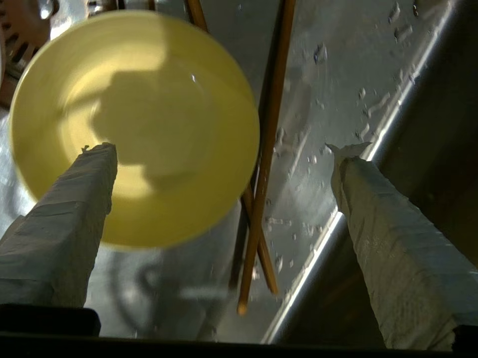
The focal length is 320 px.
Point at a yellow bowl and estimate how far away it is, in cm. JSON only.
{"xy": [132, 83], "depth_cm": 18.0}
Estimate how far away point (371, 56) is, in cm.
20.8
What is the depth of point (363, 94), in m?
0.22
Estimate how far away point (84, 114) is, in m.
0.18
